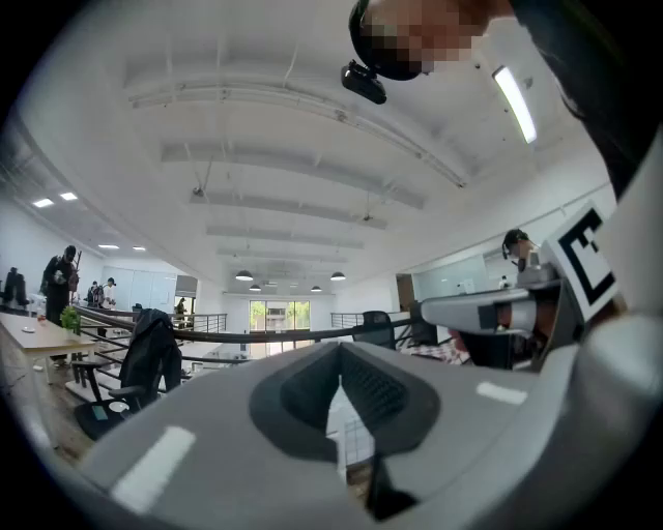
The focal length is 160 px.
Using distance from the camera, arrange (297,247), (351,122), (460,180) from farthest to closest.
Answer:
(297,247) → (460,180) → (351,122)

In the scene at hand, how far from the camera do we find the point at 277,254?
5.063 m

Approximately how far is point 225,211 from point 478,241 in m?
5.497

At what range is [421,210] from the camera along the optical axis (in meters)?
3.583

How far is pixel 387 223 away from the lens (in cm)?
429.2

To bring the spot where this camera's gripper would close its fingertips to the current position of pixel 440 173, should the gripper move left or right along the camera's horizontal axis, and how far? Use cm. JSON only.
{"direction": "right", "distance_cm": 191.5}

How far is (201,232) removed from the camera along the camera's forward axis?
3.498 m

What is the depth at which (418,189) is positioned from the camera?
119.09 inches

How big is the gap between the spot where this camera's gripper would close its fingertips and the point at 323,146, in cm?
276.8

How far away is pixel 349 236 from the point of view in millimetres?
4842

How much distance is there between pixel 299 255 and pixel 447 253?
14.395ft

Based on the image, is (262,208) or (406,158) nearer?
(406,158)

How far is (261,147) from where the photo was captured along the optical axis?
1.981 meters

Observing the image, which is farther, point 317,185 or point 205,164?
point 317,185

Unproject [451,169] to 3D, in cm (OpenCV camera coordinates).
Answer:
(208.9, -174.7, 219.8)

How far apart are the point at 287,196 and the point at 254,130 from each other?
1.553 m

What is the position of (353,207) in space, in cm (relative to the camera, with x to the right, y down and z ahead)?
(42.9, -140.2, 365.7)

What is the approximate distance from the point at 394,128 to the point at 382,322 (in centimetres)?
248.1

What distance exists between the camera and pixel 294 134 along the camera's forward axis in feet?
6.061

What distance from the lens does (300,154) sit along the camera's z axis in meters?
2.226

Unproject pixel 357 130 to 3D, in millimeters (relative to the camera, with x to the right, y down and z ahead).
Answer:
(314, -1940, 1837)

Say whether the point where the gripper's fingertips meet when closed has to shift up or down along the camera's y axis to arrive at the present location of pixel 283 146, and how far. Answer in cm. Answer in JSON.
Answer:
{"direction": "up", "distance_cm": 191.1}

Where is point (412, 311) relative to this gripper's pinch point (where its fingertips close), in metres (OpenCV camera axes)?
(0.878, 0.480, 1.556)

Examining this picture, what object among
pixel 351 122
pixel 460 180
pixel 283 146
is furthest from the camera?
pixel 460 180

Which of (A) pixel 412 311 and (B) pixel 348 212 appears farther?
(B) pixel 348 212

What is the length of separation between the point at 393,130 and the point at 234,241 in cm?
471.2

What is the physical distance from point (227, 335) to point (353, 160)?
2976 millimetres
